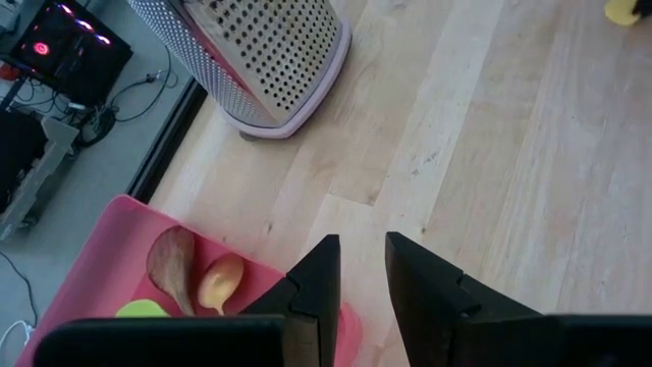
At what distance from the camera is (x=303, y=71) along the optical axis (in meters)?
0.301

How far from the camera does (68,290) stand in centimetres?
31.8

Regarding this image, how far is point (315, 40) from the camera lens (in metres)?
0.301

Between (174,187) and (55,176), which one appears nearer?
(174,187)

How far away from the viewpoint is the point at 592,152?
0.787ft

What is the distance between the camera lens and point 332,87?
34.9cm

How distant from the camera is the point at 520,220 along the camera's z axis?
242 mm

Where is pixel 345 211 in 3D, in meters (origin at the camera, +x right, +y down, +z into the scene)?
(0.015, 0.022, 0.295)

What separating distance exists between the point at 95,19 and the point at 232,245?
2.521 metres

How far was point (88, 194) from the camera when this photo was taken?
1.916 metres

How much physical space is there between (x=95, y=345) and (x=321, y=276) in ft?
0.148

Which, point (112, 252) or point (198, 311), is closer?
point (198, 311)

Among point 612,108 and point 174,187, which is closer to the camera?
point 612,108

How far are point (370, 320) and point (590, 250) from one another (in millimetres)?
161

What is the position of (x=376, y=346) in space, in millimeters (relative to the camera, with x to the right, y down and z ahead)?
(36, 121, 250)

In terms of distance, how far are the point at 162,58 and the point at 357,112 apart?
7.363 ft

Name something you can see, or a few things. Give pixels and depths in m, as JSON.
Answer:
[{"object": "box grater", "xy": [255, 61], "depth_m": 0.265}]

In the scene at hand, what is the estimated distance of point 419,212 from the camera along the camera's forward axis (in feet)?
0.890
